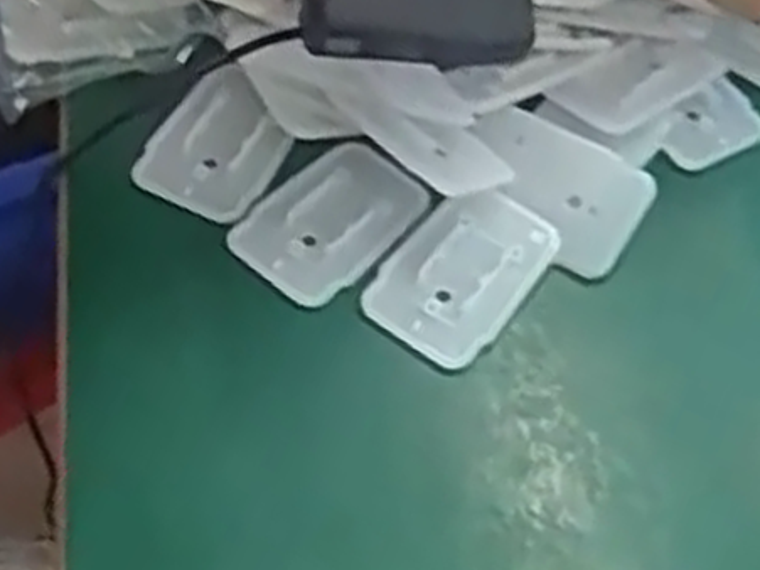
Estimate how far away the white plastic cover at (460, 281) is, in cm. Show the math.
Opposite edges: (513, 200), (406, 345)
True size ~ 6.3 cm
Size in the image = sqrt((513 - 406)**2 + (345 - 200)**2) = 180 px
Focal length ~ 1290 px
Depth = focal length * true size / size in the image = 1290 * 6.3 / 180 = 45.1 cm
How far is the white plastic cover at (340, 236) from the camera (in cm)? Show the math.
Opposite edges: (266, 280), (388, 159)
True size ~ 6.1 cm
Size in the image = sqrt((388 - 266)**2 + (280 - 159)**2) = 172 px
Depth = focal length * true size / size in the image = 1290 * 6.1 / 172 = 45.7 cm
